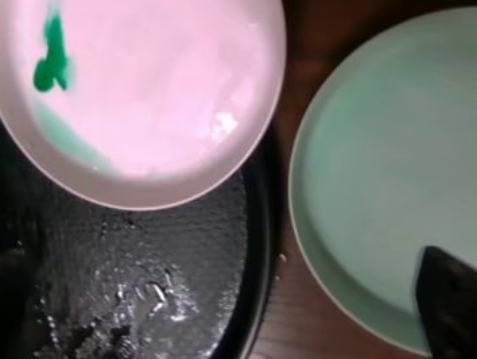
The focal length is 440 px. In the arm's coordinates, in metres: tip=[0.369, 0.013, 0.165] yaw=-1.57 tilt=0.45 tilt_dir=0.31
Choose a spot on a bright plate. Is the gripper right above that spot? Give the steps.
Bright plate: pixel (470, 149)
Where the gripper would land: (256, 185)
Error right in the image ≈ 0.120 m
Error up in the image ≈ 0.022 m
Image right, in the arm's axes = (cos(yaw), sin(yaw)) = (cos(-1.57), sin(-1.57)) = (0.001, -1.000)
Image up, in the arm's axes = (-sin(yaw), cos(yaw)) = (1.000, 0.001)
Move = error right * image right + error up * image up = 0.120 * (0.001, -1.000) + 0.022 * (1.000, 0.001) = (0.022, -0.120) m
Target = tip + move = (0.369, 0.013) + (0.022, -0.120) = (0.391, -0.107) m
Length of the move = sqrt(0.022^2 + (-0.120)^2) = 0.122 m
Lined up (within 0.02 m)? 0.122 >= 0.02, so no
